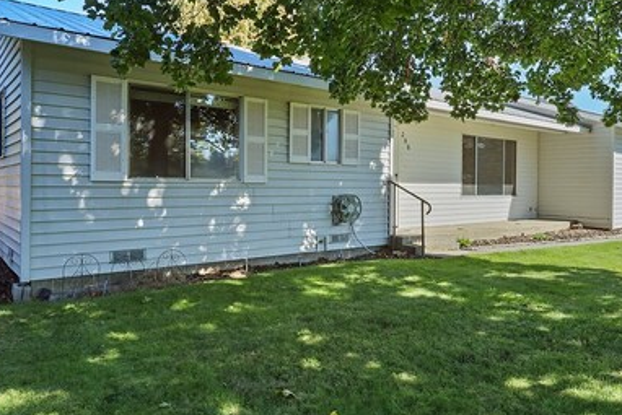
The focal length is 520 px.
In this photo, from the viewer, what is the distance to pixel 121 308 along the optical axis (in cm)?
591

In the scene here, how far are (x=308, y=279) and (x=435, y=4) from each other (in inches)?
154

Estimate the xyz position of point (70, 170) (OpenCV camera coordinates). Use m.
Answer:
(-2.93, -0.47, 6.82)

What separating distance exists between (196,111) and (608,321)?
5.99 meters

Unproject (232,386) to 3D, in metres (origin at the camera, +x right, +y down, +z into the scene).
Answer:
(-0.52, 1.20, 3.63)

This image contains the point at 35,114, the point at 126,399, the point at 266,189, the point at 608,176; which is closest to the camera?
the point at 126,399

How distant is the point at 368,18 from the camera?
4852mm

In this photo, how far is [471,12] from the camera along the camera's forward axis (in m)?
6.35

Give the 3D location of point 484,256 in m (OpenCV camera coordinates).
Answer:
(3.23, 0.90, 9.43)

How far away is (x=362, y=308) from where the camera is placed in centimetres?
565

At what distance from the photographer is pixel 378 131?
994 cm

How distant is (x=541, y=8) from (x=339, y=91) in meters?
2.83

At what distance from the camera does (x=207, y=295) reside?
21.0 ft

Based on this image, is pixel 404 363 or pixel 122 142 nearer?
pixel 404 363

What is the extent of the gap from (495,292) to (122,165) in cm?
507

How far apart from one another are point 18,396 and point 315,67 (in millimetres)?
3848

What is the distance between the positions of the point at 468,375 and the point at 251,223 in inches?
205

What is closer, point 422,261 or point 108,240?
point 108,240

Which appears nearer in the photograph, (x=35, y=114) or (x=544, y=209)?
(x=35, y=114)

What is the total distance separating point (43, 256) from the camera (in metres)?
6.68

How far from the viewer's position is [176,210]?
301 inches

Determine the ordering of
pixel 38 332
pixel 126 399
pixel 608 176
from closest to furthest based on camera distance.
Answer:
pixel 126 399 → pixel 38 332 → pixel 608 176

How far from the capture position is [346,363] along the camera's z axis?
3.99 m
